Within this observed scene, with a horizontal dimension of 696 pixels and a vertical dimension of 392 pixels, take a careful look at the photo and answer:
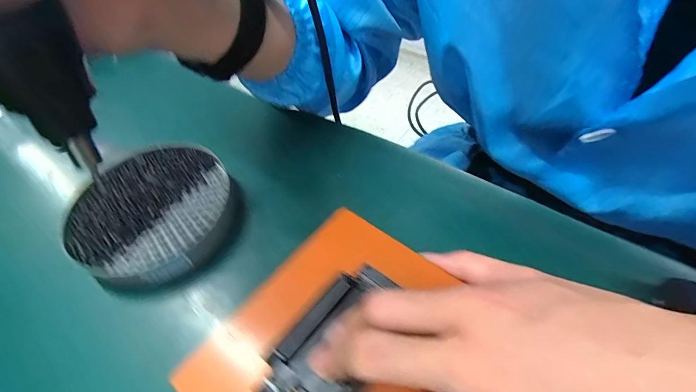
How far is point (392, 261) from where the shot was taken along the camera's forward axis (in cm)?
21.4

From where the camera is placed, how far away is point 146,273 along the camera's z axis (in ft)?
0.765

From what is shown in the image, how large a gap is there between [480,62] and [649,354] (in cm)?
19.0

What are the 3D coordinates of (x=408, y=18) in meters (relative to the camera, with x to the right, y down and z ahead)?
(0.050, -0.148, 0.298)

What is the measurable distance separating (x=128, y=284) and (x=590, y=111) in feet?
1.063

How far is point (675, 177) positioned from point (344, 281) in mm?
220

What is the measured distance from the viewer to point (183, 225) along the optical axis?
25.2cm

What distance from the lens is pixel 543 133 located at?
27.7cm

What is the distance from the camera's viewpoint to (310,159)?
0.295 metres

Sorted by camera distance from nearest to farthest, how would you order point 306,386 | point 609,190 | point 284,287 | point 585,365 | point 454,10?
point 585,365 → point 306,386 → point 284,287 → point 454,10 → point 609,190

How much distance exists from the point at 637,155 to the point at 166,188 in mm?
334

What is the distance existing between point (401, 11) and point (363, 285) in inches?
8.74

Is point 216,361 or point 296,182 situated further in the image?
point 296,182

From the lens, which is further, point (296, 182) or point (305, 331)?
point (296, 182)

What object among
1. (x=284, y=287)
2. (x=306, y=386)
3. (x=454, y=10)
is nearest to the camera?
(x=306, y=386)

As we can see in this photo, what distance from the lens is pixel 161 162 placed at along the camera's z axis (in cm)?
28.2

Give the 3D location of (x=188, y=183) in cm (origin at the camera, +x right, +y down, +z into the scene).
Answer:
(-12.3, -1.0, 27.4)

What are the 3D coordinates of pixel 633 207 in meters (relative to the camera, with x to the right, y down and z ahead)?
(0.207, 0.008, 0.258)

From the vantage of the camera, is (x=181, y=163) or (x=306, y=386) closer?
(x=306, y=386)

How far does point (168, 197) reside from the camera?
0.266m

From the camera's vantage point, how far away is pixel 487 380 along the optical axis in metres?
0.134

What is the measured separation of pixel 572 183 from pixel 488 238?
106 mm

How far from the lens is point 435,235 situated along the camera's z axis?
0.826ft
